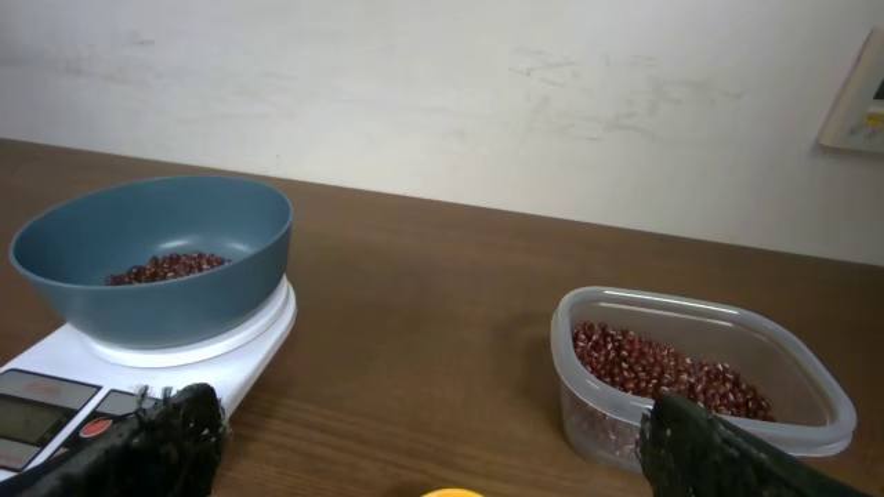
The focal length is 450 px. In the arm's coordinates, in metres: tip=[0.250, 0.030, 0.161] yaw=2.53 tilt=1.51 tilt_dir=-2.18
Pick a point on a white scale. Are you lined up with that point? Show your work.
White scale: pixel (72, 381)
Going straight down, the gripper lands: below the image
Error right in the image ~ -0.225 m
Error up in the image ~ 0.139 m
Image right, in the arm's axes = (cos(yaw), sin(yaw)) = (cos(2.53), sin(2.53)) = (-0.819, 0.574)
Image up, in the arm's axes = (-sin(yaw), cos(yaw)) = (-0.574, -0.819)
Move = error right * image right + error up * image up = -0.225 * (-0.819, 0.574) + 0.139 * (-0.574, -0.819) = (0.104, -0.243) m
Target = tip + move = (0.250, 0.030) + (0.104, -0.243) = (0.354, -0.213) m
Distance to move = sqrt(0.104**2 + (-0.243)**2) = 0.264 m
Lined up (within 0.02 m)? 0.264 >= 0.02, so no
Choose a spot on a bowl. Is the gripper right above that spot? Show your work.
Bowl: pixel (216, 214)
Going straight down, the gripper lands: below the image
Error right in the image ~ -0.190 m
Error up in the image ~ 0.285 m
Image right, in the arm's axes = (cos(yaw), sin(yaw)) = (cos(2.53), sin(2.53)) = (-0.819, 0.574)
Image up, in the arm's axes = (-sin(yaw), cos(yaw)) = (-0.574, -0.819)
Move = error right * image right + error up * image up = -0.190 * (-0.819, 0.574) + 0.285 * (-0.574, -0.819) = (-0.008, -0.342) m
Target = tip + move = (0.250, 0.030) + (-0.008, -0.342) = (0.242, -0.312) m
Distance to move = sqrt((-0.008)**2 + (-0.342)**2) = 0.342 m
Lined up (within 0.02 m)? 0.342 >= 0.02, so no
